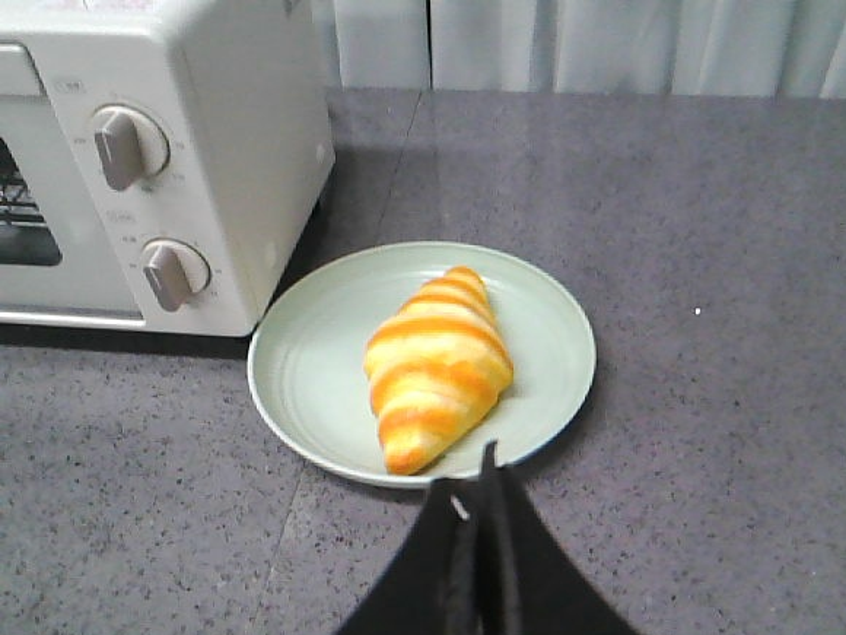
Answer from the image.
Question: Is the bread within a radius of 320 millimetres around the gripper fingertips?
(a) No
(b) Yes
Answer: b

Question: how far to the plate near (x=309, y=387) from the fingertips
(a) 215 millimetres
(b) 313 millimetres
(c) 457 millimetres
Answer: b

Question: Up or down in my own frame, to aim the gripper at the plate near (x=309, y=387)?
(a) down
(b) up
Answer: a

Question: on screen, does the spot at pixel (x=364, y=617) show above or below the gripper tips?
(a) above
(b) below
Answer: b

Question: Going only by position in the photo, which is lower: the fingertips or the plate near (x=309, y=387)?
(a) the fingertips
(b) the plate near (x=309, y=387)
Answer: a

